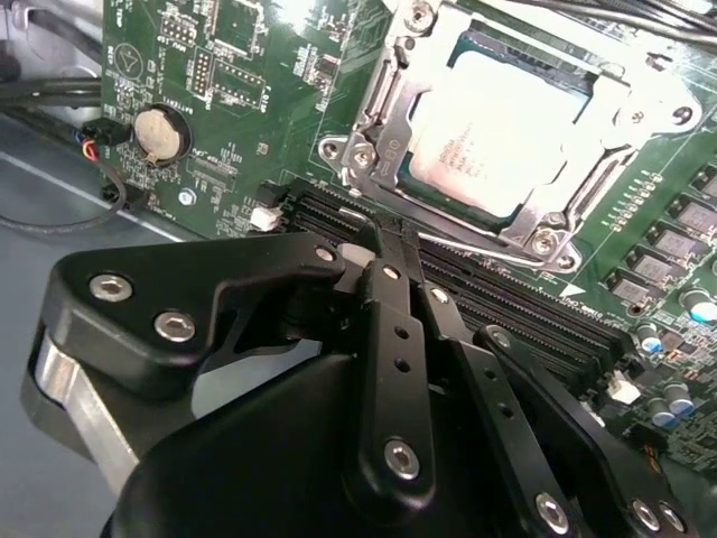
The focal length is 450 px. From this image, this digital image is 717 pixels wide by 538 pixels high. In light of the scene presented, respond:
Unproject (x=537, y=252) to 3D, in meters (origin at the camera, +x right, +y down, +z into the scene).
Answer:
(0.063, -0.005, 0.155)

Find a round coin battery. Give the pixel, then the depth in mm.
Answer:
(160, 132), 170 mm

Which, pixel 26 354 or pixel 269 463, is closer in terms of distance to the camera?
pixel 269 463

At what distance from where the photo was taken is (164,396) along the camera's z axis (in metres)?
0.069

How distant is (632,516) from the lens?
7.5cm

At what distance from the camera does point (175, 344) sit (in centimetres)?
6.7

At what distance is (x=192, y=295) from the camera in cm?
7.7

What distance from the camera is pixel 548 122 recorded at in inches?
5.17

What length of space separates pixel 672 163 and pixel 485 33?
0.229ft

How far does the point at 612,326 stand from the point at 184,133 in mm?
179

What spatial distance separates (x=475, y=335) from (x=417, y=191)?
0.059 meters

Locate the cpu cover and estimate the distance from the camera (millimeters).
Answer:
(538, 230), 151 millimeters

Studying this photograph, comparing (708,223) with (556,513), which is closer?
(556,513)

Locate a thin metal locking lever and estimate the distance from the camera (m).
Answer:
(476, 249), 0.164 m

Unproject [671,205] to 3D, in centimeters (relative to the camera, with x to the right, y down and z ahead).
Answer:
(10.1, -2.0, 14.0)

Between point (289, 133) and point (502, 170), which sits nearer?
point (502, 170)

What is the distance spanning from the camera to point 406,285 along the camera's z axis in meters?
0.118

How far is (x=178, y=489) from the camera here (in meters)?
0.052

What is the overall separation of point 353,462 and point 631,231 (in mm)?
132

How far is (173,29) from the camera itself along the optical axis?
0.156m
